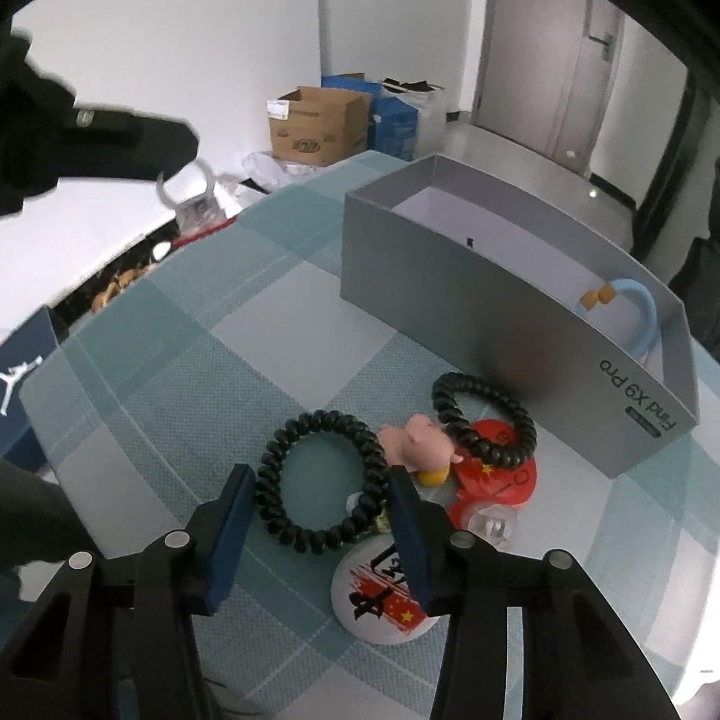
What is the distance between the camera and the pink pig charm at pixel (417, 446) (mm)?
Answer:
It's 119mm away.
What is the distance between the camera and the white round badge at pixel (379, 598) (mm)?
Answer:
It's 100mm away.
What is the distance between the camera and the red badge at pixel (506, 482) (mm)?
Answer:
It's 121mm away.
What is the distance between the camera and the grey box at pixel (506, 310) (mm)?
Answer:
It's 116mm away.
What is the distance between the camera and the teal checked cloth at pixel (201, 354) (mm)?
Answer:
It's 163mm away.
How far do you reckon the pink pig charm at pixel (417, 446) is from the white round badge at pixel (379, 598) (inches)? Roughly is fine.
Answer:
About 2in, straight-line.
